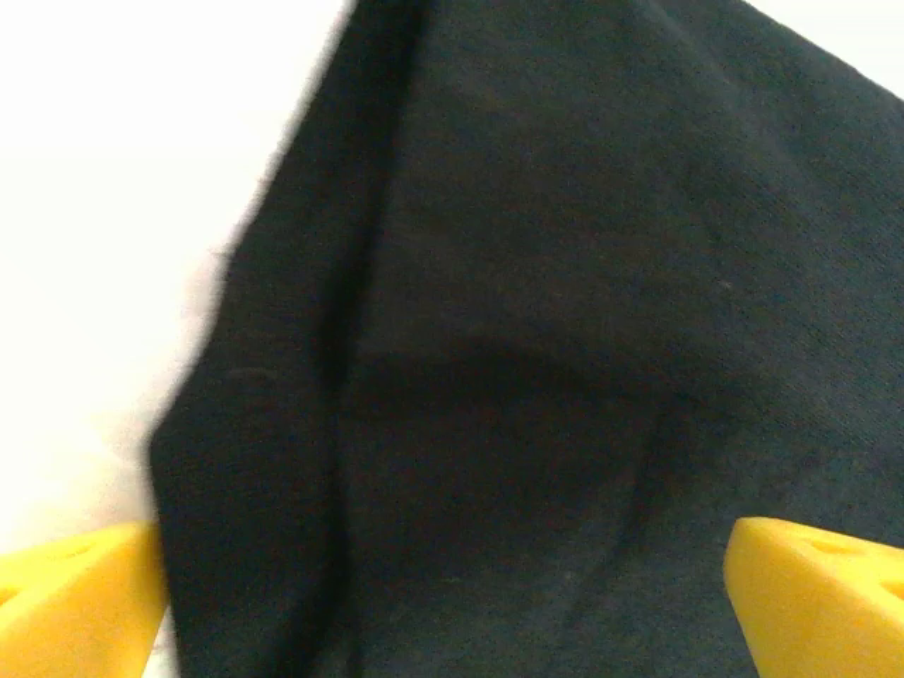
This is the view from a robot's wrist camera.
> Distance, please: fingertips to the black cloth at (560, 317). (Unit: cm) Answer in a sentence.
The black cloth is 4.7 centimeters away.
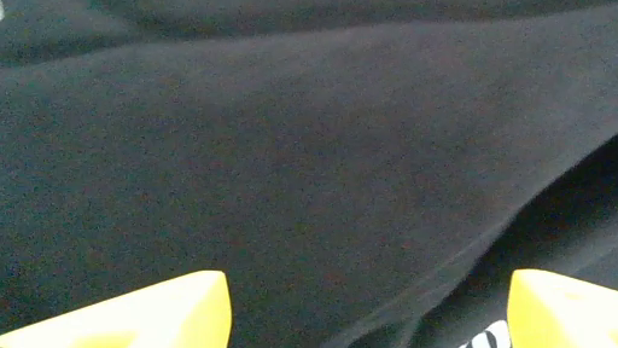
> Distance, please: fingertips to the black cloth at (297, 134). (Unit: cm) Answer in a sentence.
The black cloth is 9.7 centimeters away.
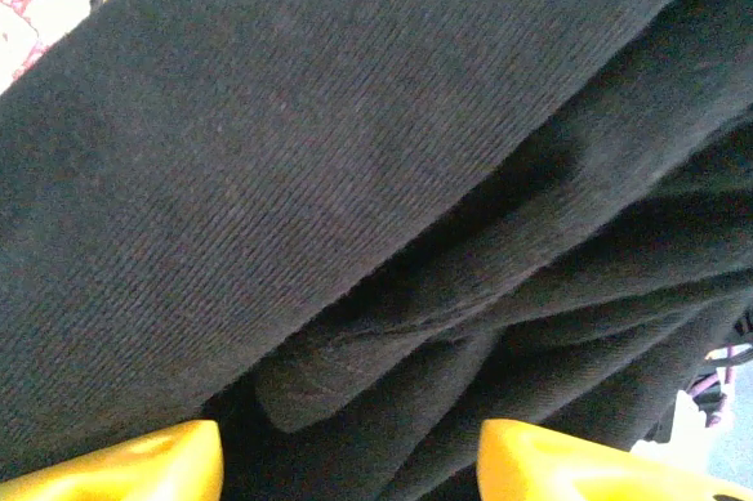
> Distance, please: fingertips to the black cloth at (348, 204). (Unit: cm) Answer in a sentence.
The black cloth is 4.9 centimeters away.
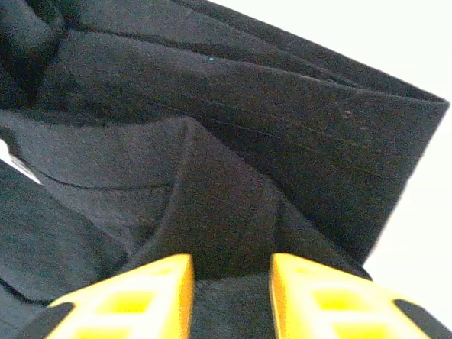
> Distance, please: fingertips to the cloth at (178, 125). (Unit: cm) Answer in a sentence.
The cloth is 4.7 centimeters away.
